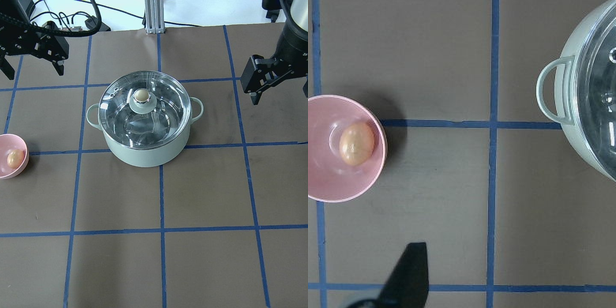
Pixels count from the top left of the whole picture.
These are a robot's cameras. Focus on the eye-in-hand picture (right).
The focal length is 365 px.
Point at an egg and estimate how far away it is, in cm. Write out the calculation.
Pixel: (357, 144)
Edges: (342, 158), (372, 128)
Size in pixels = sqrt((372 - 342)^2 + (158 - 128)^2) = 42 px
Real size ≈ 5.4 cm
Depth = focal length * real size / size in pixels = 365 * 5.4 / 42 = 46.9 cm
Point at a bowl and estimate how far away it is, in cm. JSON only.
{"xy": [310, 170], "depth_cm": 47.7}
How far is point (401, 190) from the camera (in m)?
0.513
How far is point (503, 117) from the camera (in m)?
0.506
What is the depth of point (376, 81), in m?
0.499
